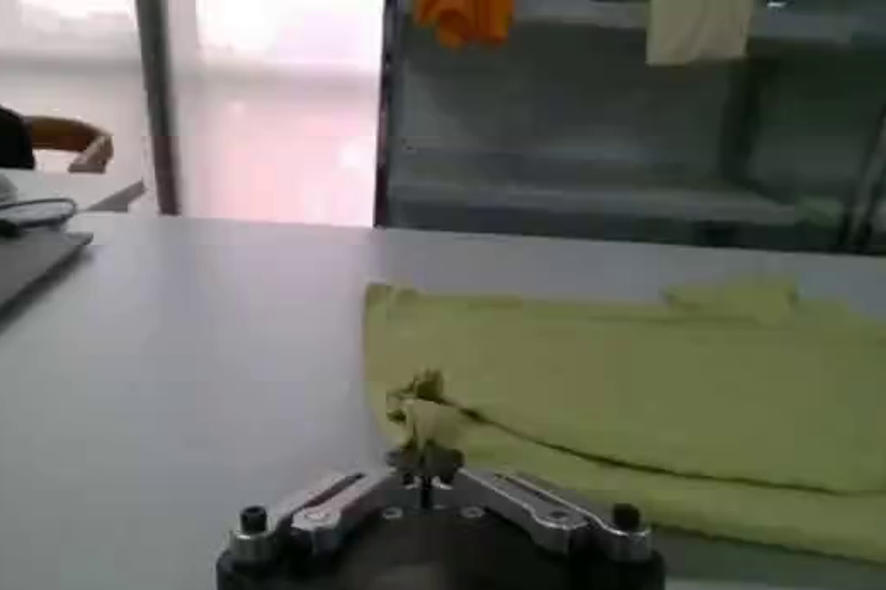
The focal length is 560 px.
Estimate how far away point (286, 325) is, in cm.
42.8
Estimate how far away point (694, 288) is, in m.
0.531
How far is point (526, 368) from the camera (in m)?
0.384
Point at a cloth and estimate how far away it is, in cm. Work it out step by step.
Pixel: (698, 31)
Opposite edges: (648, 32), (749, 32)
Apparent span = 749 - 648 = 101 px
True span ~ 19.3 cm
Depth = focal length * true span / apparent span = 560 * 19.3 / 101 = 107.0 cm
